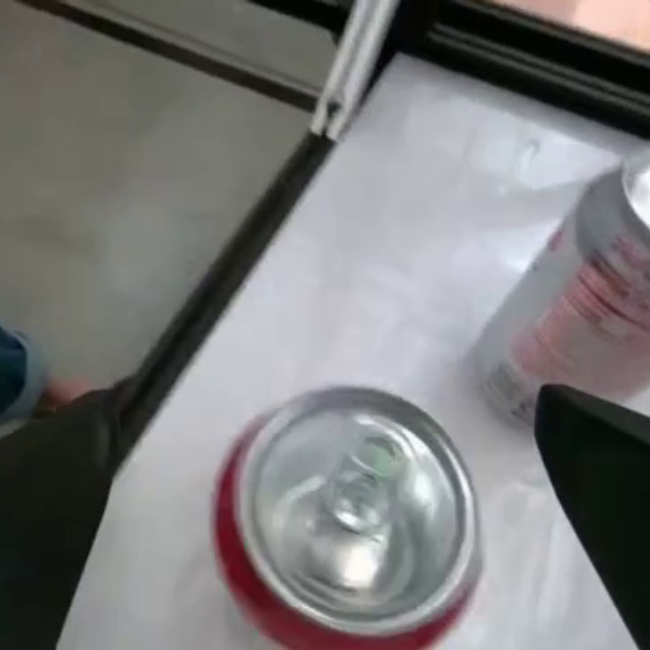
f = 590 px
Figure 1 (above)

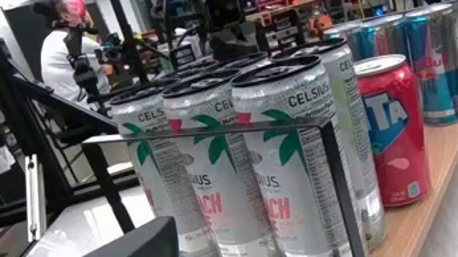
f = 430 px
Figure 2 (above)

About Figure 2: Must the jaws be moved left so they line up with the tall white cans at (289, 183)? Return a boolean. true
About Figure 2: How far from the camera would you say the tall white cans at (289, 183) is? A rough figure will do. About 24 cm from the camera.
